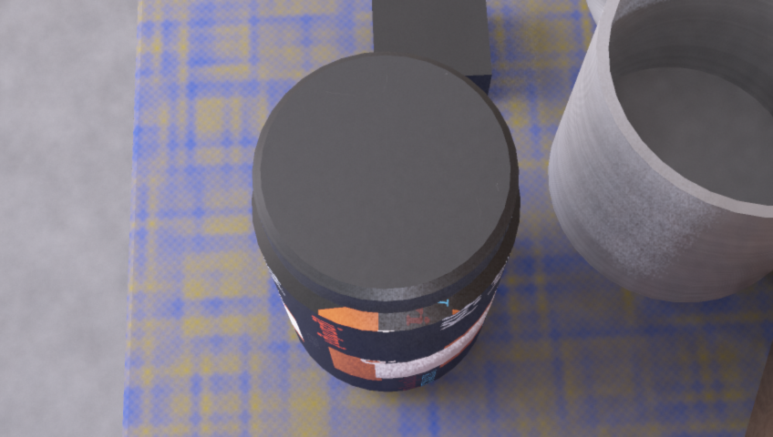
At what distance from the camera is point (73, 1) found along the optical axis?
4.357 ft

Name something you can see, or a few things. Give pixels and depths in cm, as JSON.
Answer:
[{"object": "jar", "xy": [386, 215], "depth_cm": 21.2}]

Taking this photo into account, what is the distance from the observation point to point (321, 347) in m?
0.268

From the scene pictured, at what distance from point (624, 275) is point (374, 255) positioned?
12.7 cm

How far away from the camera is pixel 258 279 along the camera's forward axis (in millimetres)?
322

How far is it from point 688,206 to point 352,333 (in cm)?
8.7

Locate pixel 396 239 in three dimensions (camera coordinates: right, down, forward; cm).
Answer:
(0.2, 0.4, 21.0)

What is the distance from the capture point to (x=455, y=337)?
256 millimetres

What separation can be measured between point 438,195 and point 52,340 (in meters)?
1.064

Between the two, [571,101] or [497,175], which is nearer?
[497,175]

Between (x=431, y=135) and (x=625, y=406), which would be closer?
(x=431, y=135)

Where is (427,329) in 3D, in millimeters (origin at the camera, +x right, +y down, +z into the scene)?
(9, 24, 229)

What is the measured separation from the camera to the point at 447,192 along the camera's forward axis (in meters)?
0.213

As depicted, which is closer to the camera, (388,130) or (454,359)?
(388,130)

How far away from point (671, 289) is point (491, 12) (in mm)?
112

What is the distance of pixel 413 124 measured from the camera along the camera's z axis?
21.8 cm

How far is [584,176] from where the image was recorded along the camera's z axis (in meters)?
0.286

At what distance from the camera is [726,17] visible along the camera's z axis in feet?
1.007
